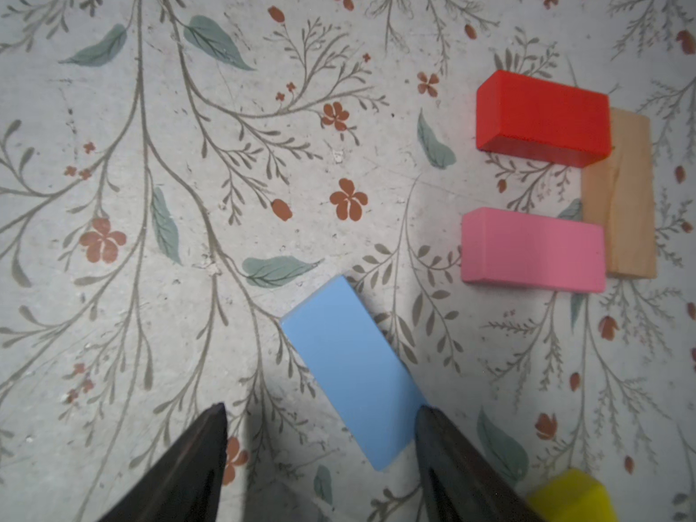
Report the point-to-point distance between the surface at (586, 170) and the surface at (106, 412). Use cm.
Roughly 23.2cm
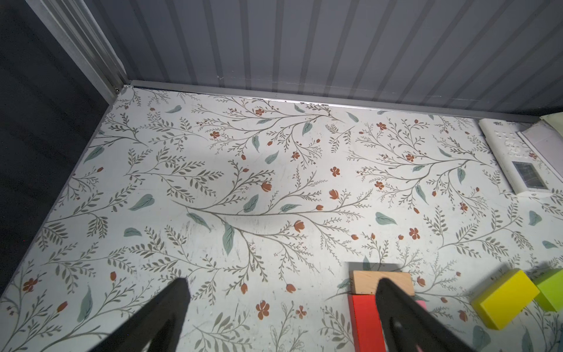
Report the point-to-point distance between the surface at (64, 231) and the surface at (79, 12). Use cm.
Roughly 31.2cm
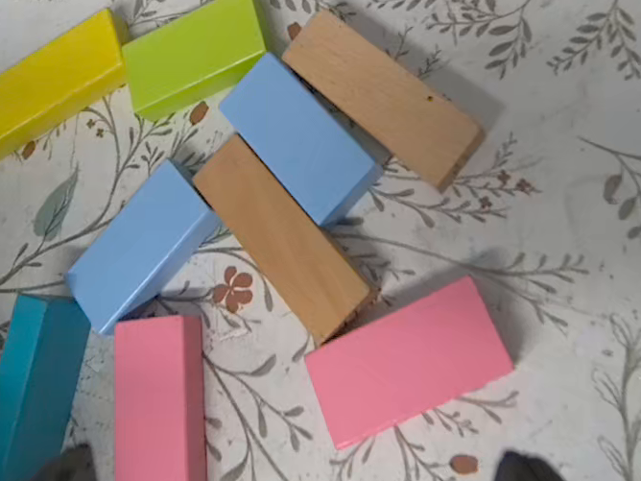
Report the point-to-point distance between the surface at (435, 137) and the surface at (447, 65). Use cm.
Roughly 3.2cm
